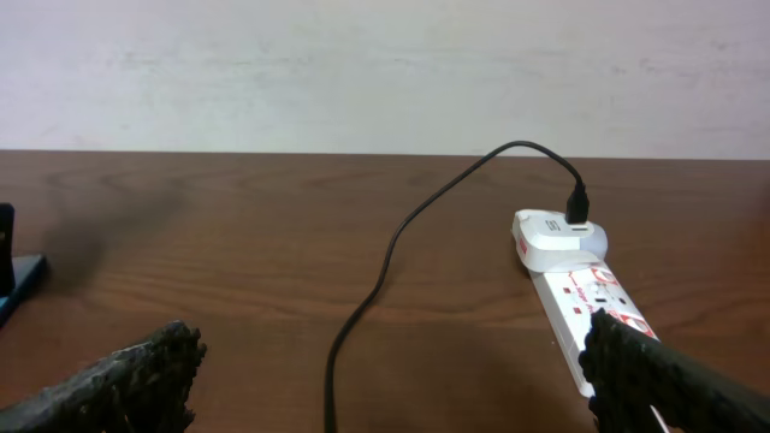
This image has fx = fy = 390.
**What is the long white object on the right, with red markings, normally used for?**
Supplying power to plugged-in devices

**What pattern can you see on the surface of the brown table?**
Wood grain

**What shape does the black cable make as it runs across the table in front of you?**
It bends in a long, smooth curve that arches over at the top.

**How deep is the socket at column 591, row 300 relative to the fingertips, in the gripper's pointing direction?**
about 0.176 m

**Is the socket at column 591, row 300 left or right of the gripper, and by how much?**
0.162 m to the right

